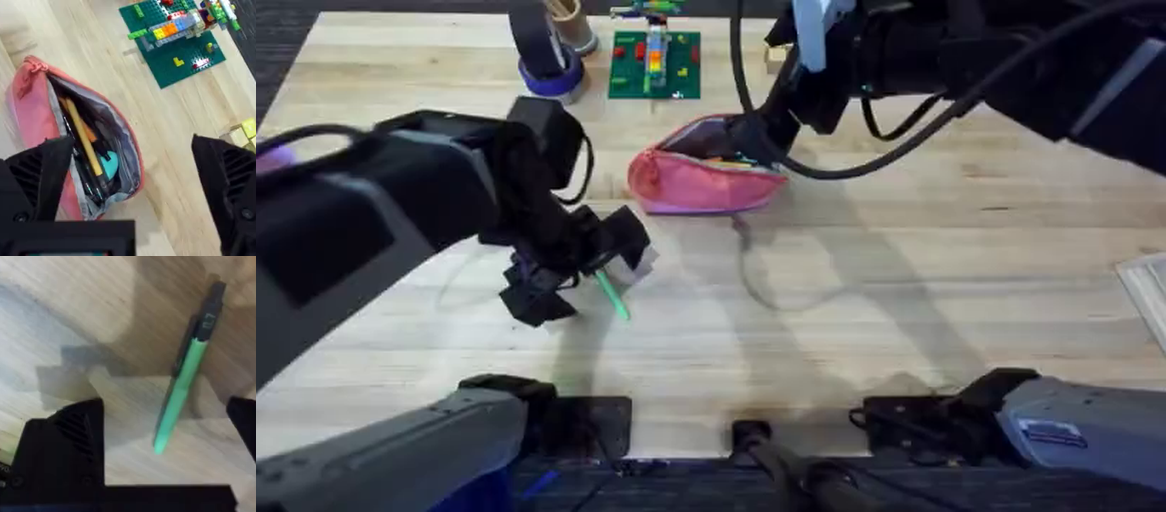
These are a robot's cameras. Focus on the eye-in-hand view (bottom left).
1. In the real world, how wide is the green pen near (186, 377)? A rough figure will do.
15 mm
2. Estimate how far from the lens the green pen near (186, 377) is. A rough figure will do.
187 mm
